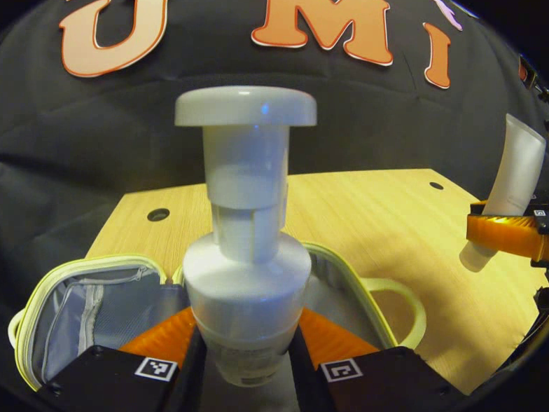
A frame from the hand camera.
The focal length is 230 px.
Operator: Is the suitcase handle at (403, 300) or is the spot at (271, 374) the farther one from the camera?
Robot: the suitcase handle at (403, 300)
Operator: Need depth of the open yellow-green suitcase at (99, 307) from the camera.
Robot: 21.4 centimeters
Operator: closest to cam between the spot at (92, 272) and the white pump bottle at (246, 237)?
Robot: the white pump bottle at (246, 237)
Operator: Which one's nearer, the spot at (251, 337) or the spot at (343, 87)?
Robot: the spot at (251, 337)
